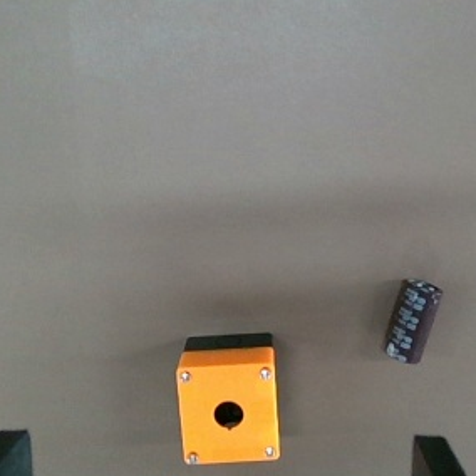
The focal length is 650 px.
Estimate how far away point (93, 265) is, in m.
0.52
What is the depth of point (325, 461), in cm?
55.8
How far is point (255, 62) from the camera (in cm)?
49.0
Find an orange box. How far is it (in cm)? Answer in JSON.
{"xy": [227, 379], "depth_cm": 47.4}
